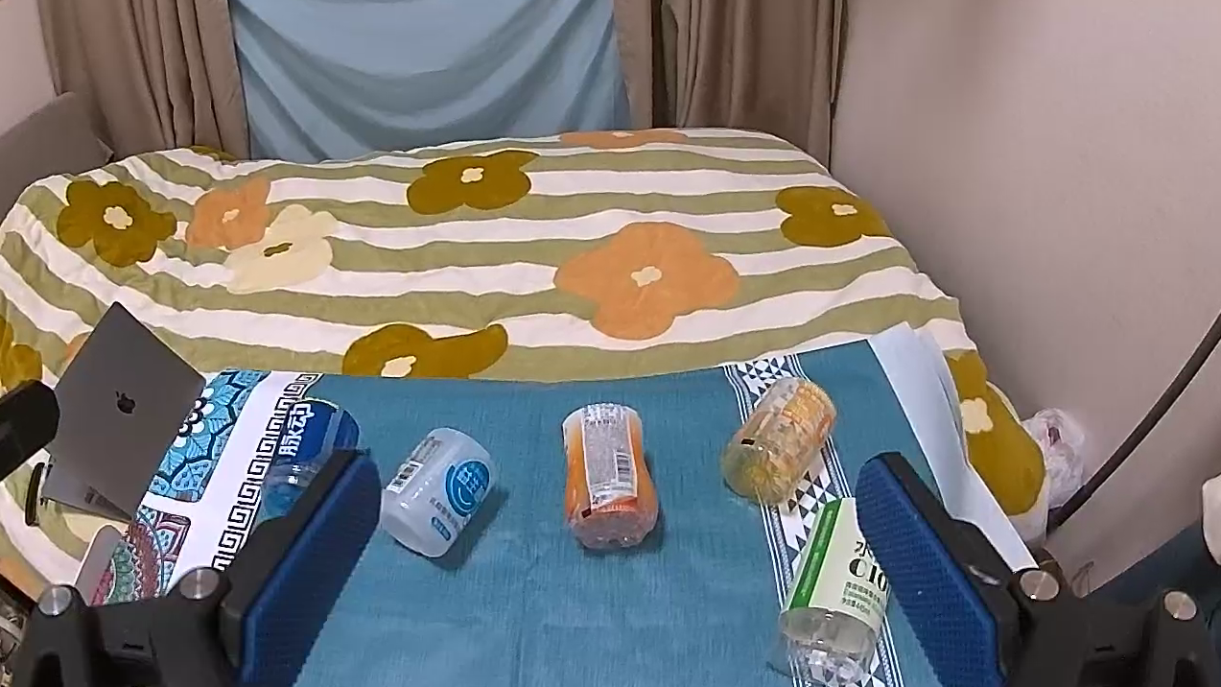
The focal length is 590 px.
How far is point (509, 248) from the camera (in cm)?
98.4
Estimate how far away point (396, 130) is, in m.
1.543
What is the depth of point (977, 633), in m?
0.061
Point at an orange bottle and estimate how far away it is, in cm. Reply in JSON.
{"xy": [608, 498], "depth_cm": 34.3}
